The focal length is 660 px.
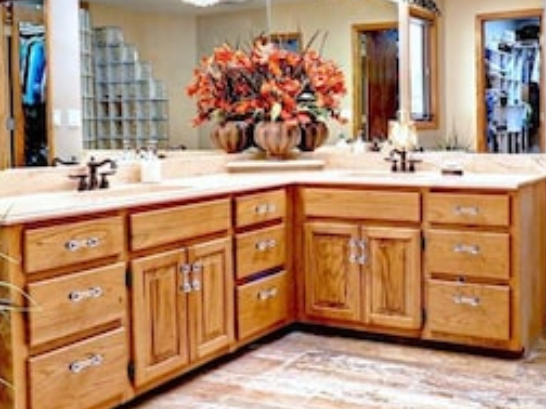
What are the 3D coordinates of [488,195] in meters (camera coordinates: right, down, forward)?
(0.93, -0.03, 2.73)

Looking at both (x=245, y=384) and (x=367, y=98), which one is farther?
(x=367, y=98)

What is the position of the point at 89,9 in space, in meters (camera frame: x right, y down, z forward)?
(-0.79, -0.89, 3.20)

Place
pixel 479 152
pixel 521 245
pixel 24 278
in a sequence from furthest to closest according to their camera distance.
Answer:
1. pixel 479 152
2. pixel 521 245
3. pixel 24 278

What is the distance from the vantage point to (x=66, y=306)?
2.40 m

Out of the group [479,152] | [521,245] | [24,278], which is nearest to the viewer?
[24,278]

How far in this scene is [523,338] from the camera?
274 centimetres

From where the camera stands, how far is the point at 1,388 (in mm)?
2325

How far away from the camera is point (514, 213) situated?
2671 millimetres

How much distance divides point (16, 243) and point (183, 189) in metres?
0.82

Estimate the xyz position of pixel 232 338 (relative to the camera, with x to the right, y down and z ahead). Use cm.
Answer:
(-15, 58, 303)

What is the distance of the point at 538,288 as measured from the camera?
116 inches

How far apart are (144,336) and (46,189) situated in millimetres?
798

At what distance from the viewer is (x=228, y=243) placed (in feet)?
9.82

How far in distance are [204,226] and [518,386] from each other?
1.43 metres

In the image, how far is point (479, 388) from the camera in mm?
2532

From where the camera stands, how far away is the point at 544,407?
7.56ft

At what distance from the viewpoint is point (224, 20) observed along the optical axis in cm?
368

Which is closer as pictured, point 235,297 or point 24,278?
point 24,278

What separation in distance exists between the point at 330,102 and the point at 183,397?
1.76 meters

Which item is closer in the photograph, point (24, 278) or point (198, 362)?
point (24, 278)

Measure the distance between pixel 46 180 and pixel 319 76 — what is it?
1.47 m

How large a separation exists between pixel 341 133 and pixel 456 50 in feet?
2.68
